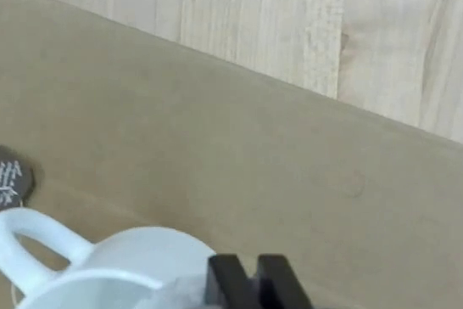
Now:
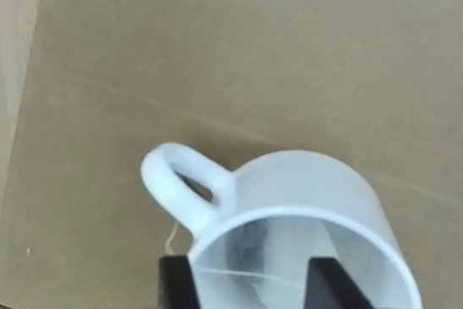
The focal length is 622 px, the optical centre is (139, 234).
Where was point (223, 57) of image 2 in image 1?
[95, 134]
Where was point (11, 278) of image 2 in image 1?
out of view
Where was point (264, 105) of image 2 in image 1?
[133, 182]
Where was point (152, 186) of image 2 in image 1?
out of view
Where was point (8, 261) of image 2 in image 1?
out of view
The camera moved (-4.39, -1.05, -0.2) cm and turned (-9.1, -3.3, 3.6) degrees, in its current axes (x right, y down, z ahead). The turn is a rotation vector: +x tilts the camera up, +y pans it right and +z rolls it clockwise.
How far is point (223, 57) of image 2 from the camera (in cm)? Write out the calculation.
Same point in image 1: (95, 134)
Lens distortion: small
Without the rotation = (95, 134) rotated by (9.1, 3.3, -3.6) degrees = (120, 32)
Shift in x = 120 - 223 = -103 px
Pixels from centre = 120 - 139 = -19 px
Depth = (focal length × move right - pixels from centre × move ahead) / shift = (622 × (-4.39) - (-19) × (-0.2)) / (-103) = (-2730.58 - 3.8) / (-103) = -2734.38 / (-103) = 26.5 cm
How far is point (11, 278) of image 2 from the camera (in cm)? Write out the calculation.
Same point in image 1: out of view, so can't triangulate
Depth by eye ≈ 32.9 cm
